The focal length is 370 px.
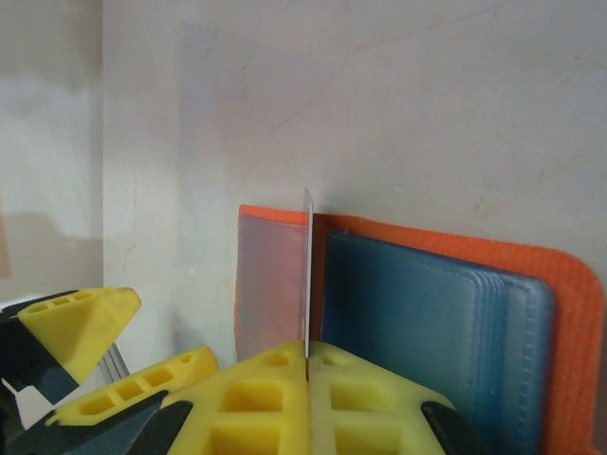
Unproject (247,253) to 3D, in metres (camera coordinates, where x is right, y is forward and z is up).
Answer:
(-0.026, 0.177, -0.012)

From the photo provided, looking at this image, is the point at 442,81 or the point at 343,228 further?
the point at 343,228

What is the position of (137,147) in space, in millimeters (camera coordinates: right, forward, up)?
(-160, 361, 78)

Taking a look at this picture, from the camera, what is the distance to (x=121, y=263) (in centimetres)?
43.6

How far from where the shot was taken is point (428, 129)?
3.85 inches

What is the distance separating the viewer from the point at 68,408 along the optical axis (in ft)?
0.436

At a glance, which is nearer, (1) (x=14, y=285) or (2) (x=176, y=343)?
(2) (x=176, y=343)

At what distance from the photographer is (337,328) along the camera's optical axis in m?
0.119

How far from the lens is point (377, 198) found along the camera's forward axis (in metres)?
0.112

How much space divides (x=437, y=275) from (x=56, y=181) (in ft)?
1.972

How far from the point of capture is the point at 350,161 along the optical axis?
4.79 inches

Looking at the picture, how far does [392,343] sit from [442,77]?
0.070 meters

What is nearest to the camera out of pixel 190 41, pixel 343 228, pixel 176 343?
pixel 343 228

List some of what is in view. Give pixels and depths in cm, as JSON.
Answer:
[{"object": "orange-red card holder", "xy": [569, 284], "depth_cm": 7.1}]

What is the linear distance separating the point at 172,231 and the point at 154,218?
0.169 feet

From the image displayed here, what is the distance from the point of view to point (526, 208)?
0.258 feet

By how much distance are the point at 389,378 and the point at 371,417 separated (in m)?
0.013

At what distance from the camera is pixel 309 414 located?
2.40 inches
